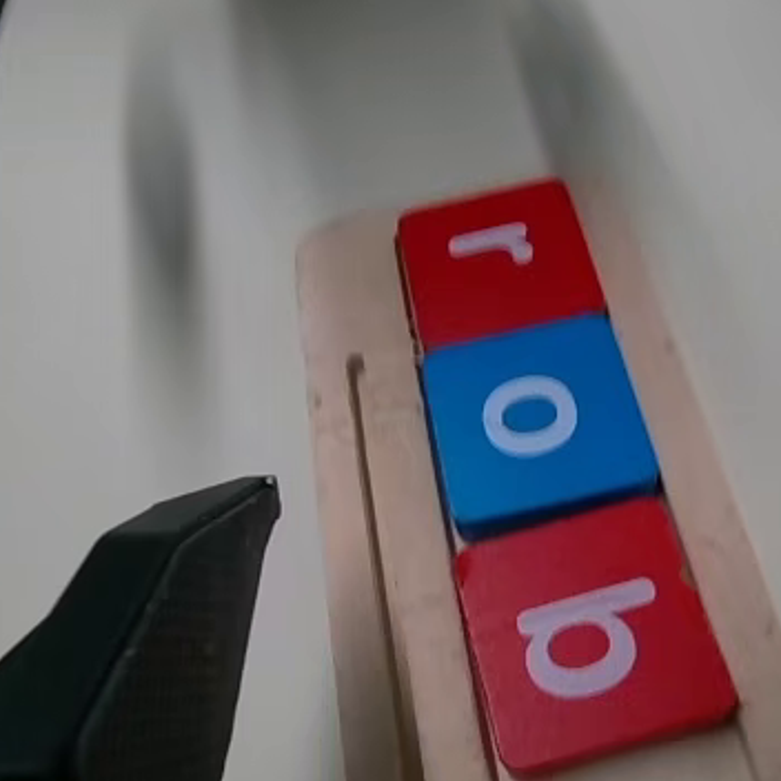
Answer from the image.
Can you estimate how wide the blue tile @ 535,420 actually is? Answer in a sentence.
I'd put it at 3.1 cm.
Need depth of the blue tile @ 535,420 from the camera. Tell me briefly.
Estimated at 13.2 cm.
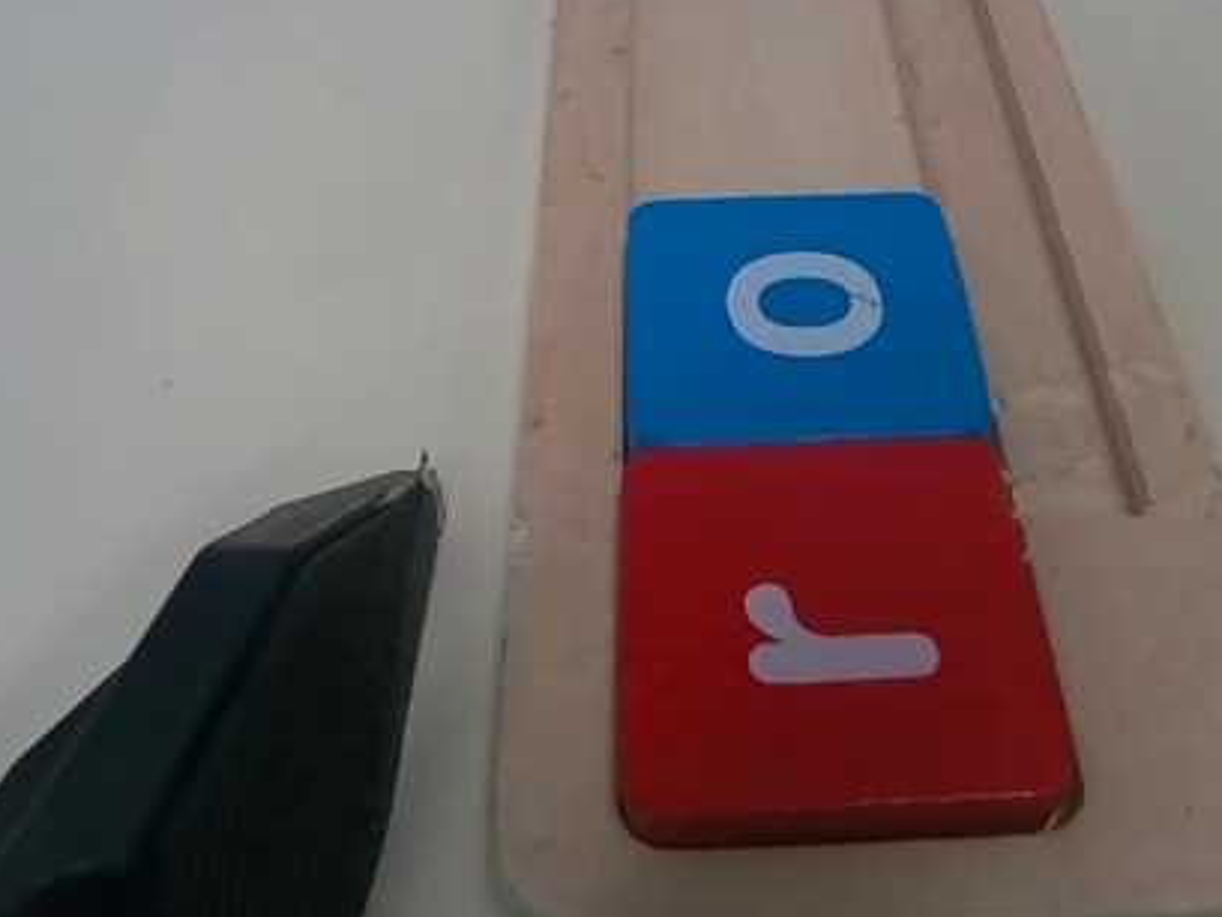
Need depth of the blue tile @ 798,316 from the camera. Tell me briefly.
Estimated at 11.0 cm.
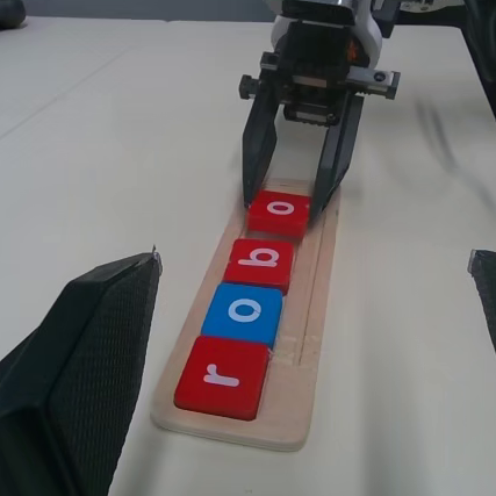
Need depth of the blue tile @ 245,311 from the camera. Tell me briefly.
Estimated at 19.9 cm.
